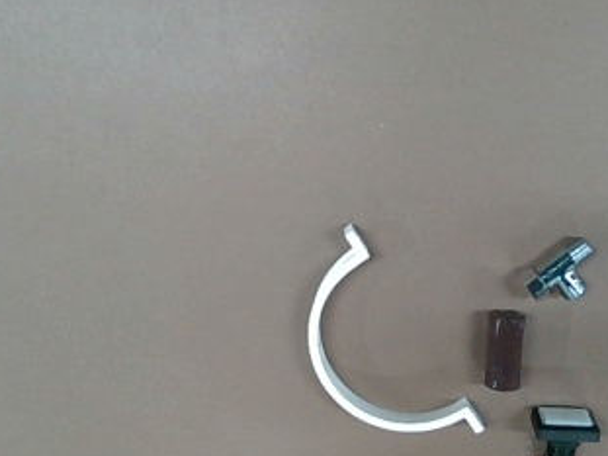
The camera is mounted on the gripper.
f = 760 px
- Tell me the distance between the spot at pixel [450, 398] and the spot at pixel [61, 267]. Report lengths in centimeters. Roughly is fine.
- 35 cm
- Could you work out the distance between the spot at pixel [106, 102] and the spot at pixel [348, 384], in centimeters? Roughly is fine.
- 30 cm
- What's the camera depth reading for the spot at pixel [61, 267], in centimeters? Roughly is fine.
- 65 cm
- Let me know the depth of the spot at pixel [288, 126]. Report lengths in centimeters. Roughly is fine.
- 61 cm
